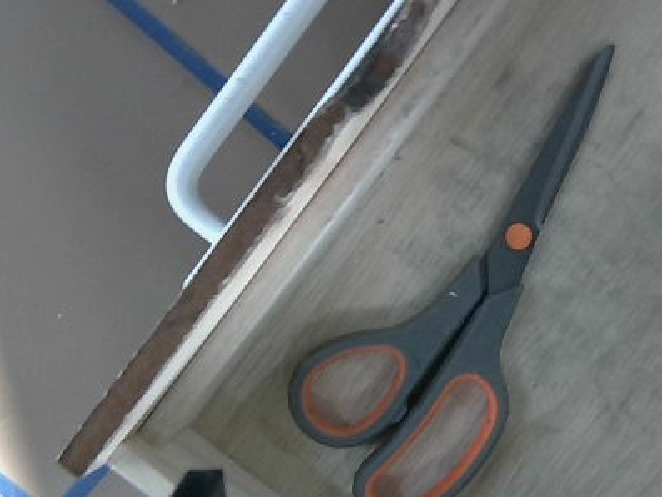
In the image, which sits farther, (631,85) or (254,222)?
(631,85)

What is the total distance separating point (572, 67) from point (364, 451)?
0.543ft

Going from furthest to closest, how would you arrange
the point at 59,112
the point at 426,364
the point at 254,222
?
the point at 59,112 → the point at 426,364 → the point at 254,222

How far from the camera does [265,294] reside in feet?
0.855

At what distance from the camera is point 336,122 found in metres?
0.229

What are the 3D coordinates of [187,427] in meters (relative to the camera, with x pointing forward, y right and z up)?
(0.297, -0.054, -0.068)

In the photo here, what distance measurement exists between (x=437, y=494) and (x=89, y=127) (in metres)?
0.254

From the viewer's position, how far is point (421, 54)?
0.838ft

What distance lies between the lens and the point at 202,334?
248 mm

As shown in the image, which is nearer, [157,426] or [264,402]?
[157,426]

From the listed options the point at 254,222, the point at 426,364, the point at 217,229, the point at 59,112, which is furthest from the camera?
the point at 59,112

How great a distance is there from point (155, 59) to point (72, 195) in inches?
3.20

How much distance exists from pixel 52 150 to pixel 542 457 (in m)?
0.283

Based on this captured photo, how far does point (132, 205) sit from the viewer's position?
1.352ft

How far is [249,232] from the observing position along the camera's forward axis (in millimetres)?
233

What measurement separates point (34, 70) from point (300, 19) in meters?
0.199

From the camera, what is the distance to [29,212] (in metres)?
0.414

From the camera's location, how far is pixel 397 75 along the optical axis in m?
0.250

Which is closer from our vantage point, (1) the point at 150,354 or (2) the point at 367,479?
(1) the point at 150,354

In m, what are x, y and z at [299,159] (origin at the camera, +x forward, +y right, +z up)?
(0.230, -0.009, 0.026)

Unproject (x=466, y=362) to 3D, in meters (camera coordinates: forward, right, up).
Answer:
(0.283, 0.050, -0.042)

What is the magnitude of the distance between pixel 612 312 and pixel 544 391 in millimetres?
39

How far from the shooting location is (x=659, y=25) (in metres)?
0.284
